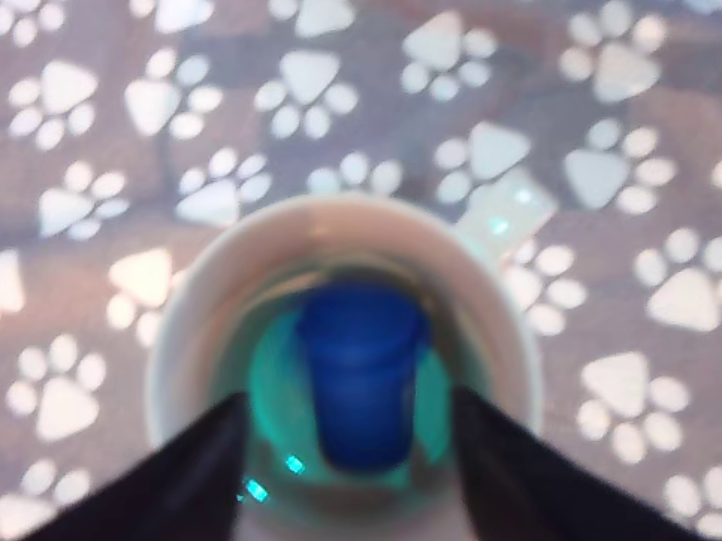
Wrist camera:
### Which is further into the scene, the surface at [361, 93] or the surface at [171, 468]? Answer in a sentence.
The surface at [361, 93] lies farther out.

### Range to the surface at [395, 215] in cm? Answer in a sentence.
It's roughly 15.0 cm from the lens.

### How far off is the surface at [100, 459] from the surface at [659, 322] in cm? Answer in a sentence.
It's about 18.1 cm.

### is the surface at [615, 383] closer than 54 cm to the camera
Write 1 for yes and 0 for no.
1

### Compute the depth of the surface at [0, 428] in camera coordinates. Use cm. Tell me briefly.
Estimated at 21.7 cm.

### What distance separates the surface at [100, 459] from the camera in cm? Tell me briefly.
Roughly 21.5 cm.

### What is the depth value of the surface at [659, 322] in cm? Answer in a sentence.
That's 21.9 cm.

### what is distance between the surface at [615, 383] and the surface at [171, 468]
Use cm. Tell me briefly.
About 15.8 cm apart.

